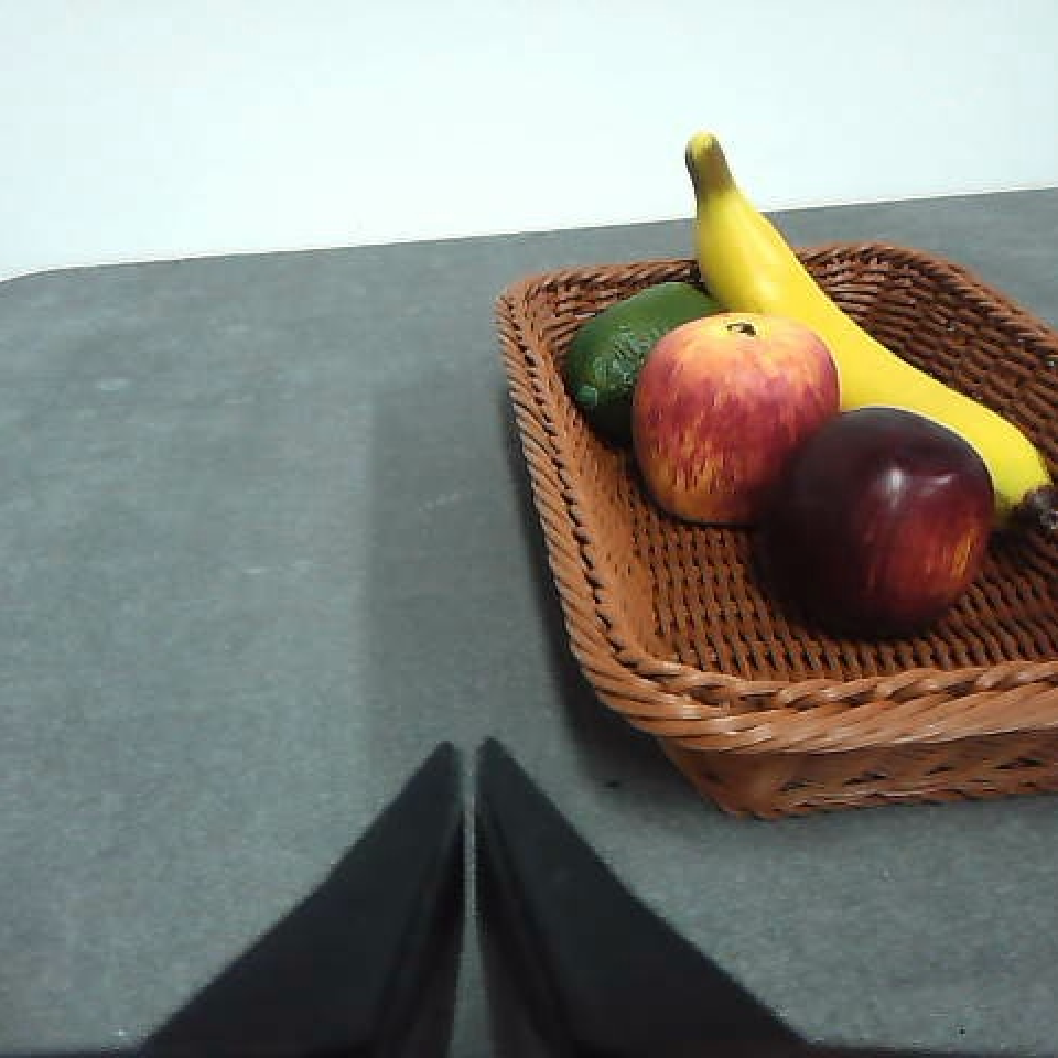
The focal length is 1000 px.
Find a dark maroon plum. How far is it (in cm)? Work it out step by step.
Pixel: (880, 516)
Endpoints: (803, 611), (956, 434)
Size in the image = √((956 - 803)² + (611 - 434)²) = 234 px
Physical size ≈ 6.5 cm
Distance = focal length · physical size / size in the image = 1000 · 6.5 / 234 = 27.8 cm
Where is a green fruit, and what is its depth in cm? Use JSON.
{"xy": [627, 349], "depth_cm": 38.5}
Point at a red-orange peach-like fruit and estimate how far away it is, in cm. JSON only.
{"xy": [732, 413], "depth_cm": 32.1}
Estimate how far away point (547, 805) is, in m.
0.103
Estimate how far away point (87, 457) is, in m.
0.454
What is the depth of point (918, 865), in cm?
24.6
